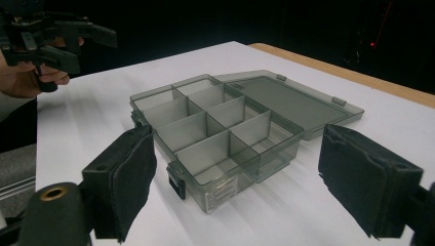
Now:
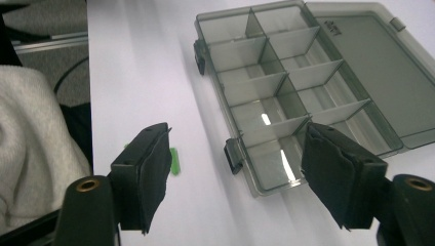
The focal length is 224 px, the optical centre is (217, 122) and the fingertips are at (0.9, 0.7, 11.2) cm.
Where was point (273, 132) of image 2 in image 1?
[207, 154]
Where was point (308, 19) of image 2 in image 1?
[216, 83]
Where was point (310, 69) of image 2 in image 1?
[223, 106]
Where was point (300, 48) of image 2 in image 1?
[217, 102]
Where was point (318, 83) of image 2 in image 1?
[238, 120]
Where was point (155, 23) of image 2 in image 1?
[98, 115]
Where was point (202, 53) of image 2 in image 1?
[138, 118]
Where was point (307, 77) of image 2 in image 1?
[225, 114]
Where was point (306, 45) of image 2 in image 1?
[221, 99]
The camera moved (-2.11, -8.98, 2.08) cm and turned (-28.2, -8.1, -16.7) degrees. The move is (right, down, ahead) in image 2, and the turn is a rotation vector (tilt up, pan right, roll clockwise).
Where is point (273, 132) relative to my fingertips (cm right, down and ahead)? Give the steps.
Same point in image 1: (207, 154)
Lens distortion: small
With the camera's turn undone = (207, 154) rotated by (28.2, 8.1, 16.7) degrees = (247, 42)
Parallax in y = 42 - 132 = -90 px
Pixels from centre = 42 - 122 = -80 px
Depth = (focal length * move down - pixels from centre * move ahead) / parallax = (224 * (-8.98) - (-80) * 2.08) / (-90) = (-2011.52 - (-166.4)) / (-90) = -1845.12 / (-90) = 20.5 cm
Right of the camera = (x - centre x) * depth / focal length = (273 - 217) * 20.5 / 224 = 5.1 cm
Down from the camera = (y - centre y) * depth / focal length = (132 - 122) * 20.5 / 224 = 0.9 cm
From the fingertips = (right, down, depth) - fingertips = (5.1, 0.9, 20.5) - (0.9, 0.7, 11.2) = (4.2, 0.2, 9.3) cm
If I closed now, would that point be between the fingertips? no
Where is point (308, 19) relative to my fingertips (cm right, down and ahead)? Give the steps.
Same point in image 1: (216, 83)
Lens distortion: small
With the camera's turn undone = (216, 83) rotated by (28.2, 8.1, 16.7) degrees = (285, -46)
Parallax in y = -46 - 19 = -65 px
Pixels from centre = -46 - 122 = -168 px
Depth = (focal length * move down - pixels from centre * move ahead) / parallax = (224 * (-8.98) - (-168) * 2.08) / (-65) = (-2011.52 - (-349.44)) / (-65) = -1662.08 / (-65) = 25.6 cm
Right of the camera: about 10.5 cm
Down from the camera: about -11.8 cm
From the fingertips = (right, down, depth) - fingertips = (10.5, -11.8, 25.6) - (0.9, 0.7, 11.2) = (9.6, -12.5, 14.4) cm
If I closed now, would that point be between the fingertips? no
